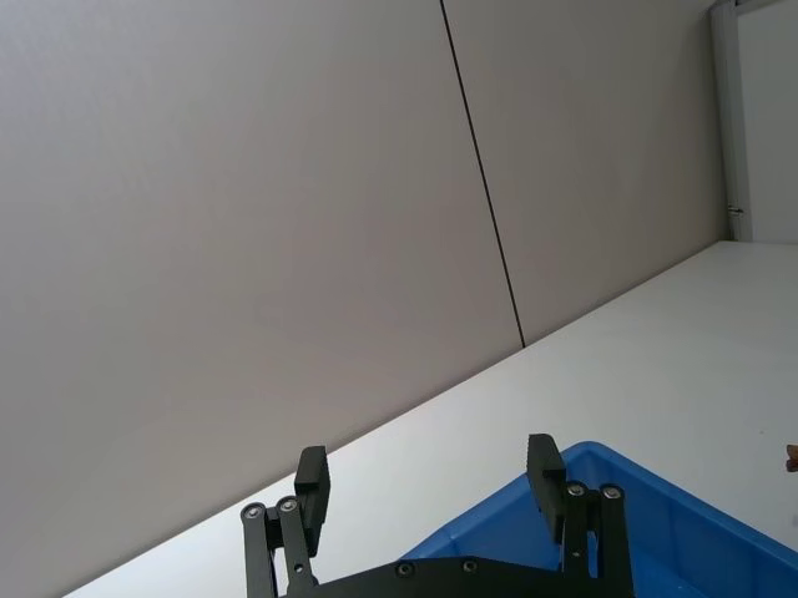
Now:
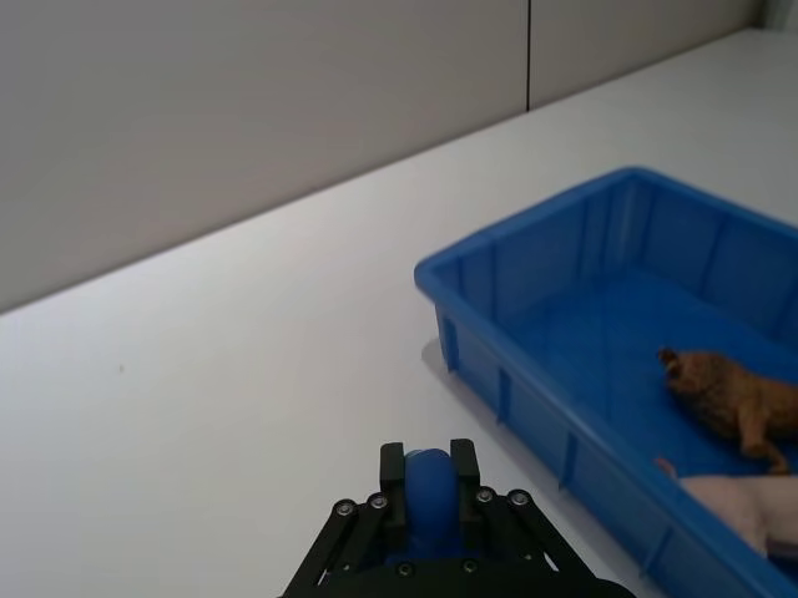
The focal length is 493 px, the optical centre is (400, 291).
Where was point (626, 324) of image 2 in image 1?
out of view
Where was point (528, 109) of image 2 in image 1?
[523, 344]
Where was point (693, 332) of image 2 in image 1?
out of view
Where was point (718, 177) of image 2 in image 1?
[700, 415]
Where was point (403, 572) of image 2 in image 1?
on the gripper
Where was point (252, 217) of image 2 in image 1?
[271, 482]
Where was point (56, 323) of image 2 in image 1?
out of view
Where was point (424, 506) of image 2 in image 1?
out of view
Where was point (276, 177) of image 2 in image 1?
[291, 444]
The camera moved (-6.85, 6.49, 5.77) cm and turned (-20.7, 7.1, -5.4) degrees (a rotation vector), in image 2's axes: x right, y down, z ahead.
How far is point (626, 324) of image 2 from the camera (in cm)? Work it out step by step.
Match in image 1: out of view, so can't triangulate
Depth by eye: about 29.6 cm
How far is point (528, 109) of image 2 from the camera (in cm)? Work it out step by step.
Match in image 1: (523, 344)
Lens distortion: small
Without the rotation = (523, 344) rotated by (20.7, -7.1, 5.4) degrees = (464, 172)
Parallax in x = 464 - 528 = -64 px
Pixels from centre = 464 - 400 = 64 px
Depth = (focal length * move right - pixels from centre * move ahead) / parallax = (493 * (-6.85) - 64 * 5.77) / (-64) = (-3377.05 - 369.28) / (-64) = -3746.33 / (-64) = 58.5 cm
